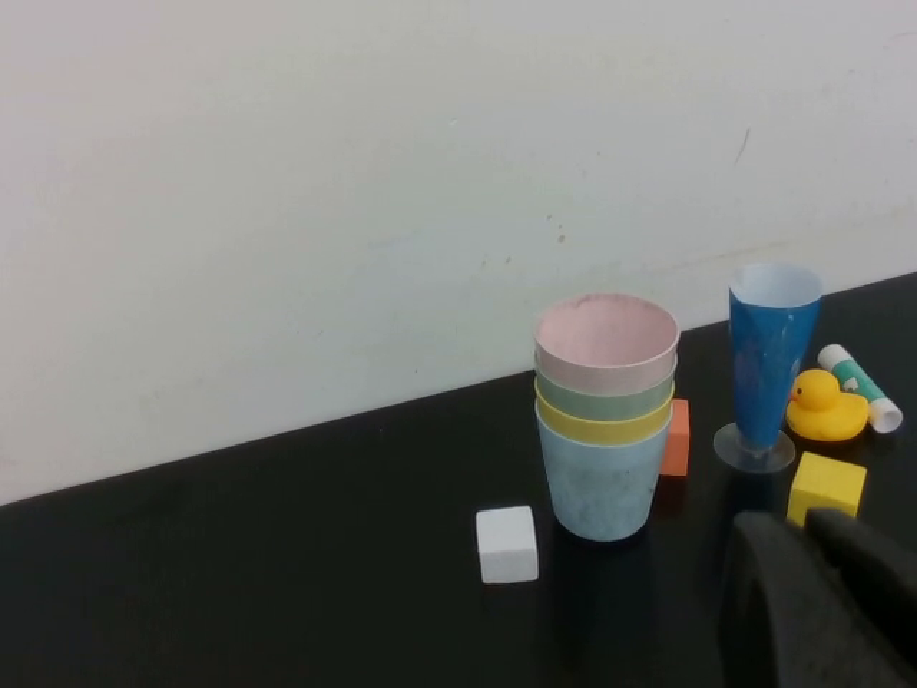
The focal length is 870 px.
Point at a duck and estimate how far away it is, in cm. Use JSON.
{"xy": [823, 414], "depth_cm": 61.7}
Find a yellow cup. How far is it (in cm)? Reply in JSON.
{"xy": [606, 433], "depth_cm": 48.3}
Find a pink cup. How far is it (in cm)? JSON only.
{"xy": [609, 344], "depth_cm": 52.3}
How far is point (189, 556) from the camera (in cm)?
57.0
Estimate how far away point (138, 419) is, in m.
0.631
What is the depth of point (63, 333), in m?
0.580
